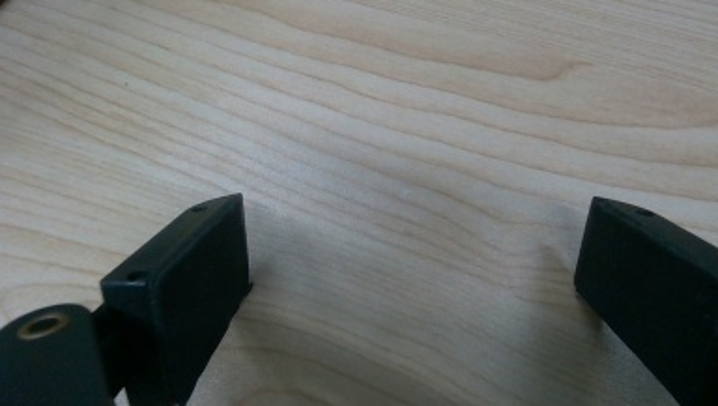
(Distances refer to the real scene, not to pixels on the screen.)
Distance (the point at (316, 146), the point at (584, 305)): 8.2 centimetres
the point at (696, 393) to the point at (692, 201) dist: 6.9 centimetres
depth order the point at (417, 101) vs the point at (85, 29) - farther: the point at (85, 29)
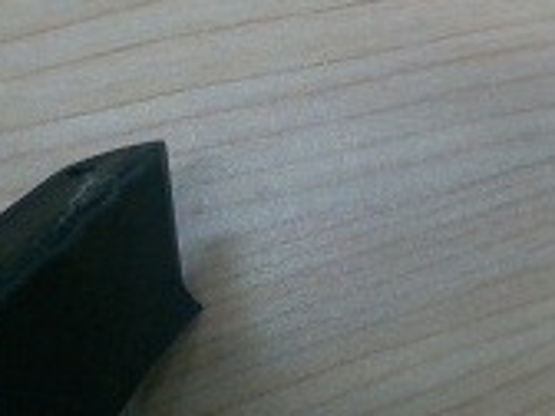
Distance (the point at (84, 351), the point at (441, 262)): 4.8 centimetres
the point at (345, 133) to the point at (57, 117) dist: 4.5 centimetres
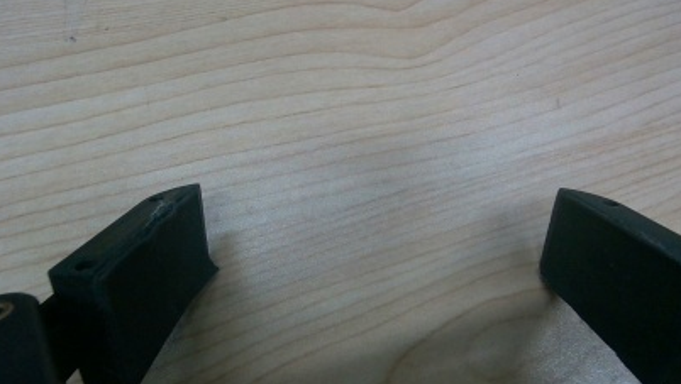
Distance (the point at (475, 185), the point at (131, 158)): 10.5 centimetres
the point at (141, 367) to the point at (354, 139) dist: 8.0 centimetres
